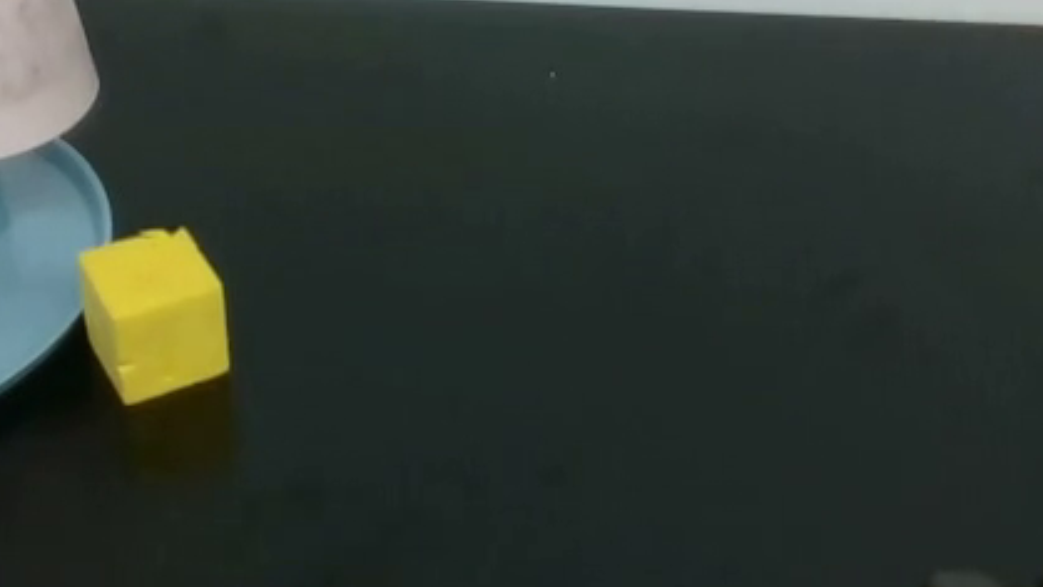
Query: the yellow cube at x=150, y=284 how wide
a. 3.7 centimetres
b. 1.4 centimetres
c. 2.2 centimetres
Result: a. 3.7 centimetres
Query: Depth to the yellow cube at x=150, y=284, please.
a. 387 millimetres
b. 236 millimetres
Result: a. 387 millimetres
